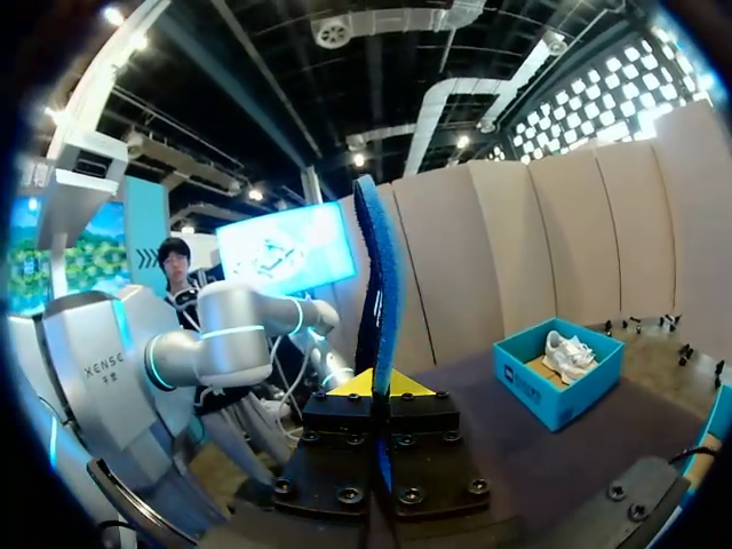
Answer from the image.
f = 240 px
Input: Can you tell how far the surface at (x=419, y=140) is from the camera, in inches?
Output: Roughly 194.1 in
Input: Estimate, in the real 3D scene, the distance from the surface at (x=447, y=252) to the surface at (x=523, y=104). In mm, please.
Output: Roughly 5068 mm
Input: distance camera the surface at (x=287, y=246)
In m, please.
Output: Roughly 1.745 m
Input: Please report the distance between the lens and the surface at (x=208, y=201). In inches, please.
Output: Roughly 175.9 in
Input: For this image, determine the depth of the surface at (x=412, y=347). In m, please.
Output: Roughly 2.126 m
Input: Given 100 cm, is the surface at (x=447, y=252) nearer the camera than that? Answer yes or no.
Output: No
